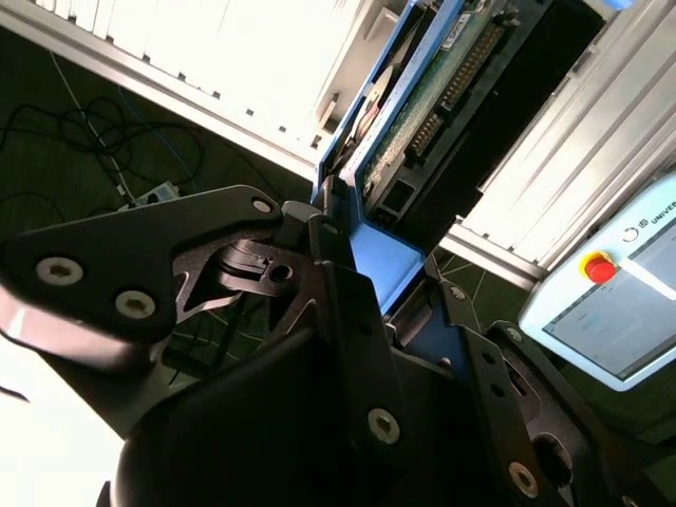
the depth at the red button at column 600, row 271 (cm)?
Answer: 48.1 cm.
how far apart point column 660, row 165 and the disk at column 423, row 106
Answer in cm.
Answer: 48.8 cm.
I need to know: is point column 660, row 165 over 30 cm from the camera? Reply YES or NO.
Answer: YES.
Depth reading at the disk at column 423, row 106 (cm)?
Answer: 12.7 cm.
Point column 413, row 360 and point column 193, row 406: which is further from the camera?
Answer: Point column 413, row 360.
